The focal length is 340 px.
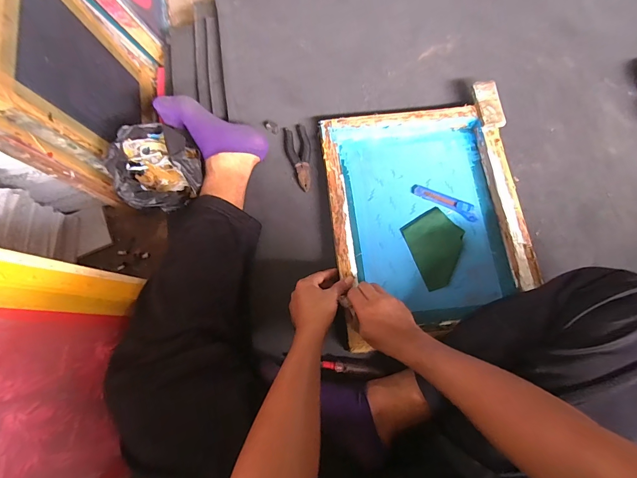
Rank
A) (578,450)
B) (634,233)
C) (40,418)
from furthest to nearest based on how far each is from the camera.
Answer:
1. (634,233)
2. (40,418)
3. (578,450)

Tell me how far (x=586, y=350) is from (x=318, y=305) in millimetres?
351

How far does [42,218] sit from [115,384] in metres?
0.481

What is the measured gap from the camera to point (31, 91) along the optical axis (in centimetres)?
53.0

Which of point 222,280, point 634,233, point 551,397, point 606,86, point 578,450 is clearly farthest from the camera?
point 606,86

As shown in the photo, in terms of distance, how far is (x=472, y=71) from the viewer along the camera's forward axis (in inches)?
29.73

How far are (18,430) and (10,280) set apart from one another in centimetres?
18.5

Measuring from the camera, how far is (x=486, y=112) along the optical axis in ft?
2.207

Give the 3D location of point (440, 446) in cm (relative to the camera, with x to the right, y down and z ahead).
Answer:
(16.6, 28.2, 45.9)

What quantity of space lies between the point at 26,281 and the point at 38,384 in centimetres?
14.2

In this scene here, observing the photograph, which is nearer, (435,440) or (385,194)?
(435,440)

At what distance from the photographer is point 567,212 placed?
2.185 ft

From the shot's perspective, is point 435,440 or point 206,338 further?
point 206,338

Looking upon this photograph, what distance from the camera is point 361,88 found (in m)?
0.753

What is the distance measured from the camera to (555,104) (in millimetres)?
749

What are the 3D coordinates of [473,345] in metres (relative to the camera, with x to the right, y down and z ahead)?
(0.245, 0.169, 0.534)

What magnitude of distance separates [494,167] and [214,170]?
0.543 m

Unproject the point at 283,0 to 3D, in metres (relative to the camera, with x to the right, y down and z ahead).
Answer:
(-0.090, -0.605, 0.856)

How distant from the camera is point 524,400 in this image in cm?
37.1

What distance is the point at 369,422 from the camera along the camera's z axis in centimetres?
51.3

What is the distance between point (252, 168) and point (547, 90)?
0.675 metres

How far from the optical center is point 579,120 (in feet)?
2.341
